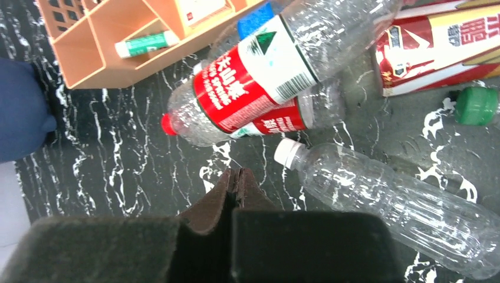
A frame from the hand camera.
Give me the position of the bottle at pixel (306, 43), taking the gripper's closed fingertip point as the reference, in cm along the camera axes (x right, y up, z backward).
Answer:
(4.6, 8.5, -2.2)
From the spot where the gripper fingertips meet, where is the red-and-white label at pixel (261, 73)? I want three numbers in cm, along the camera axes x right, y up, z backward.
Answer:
(1.7, 6.9, -4.1)
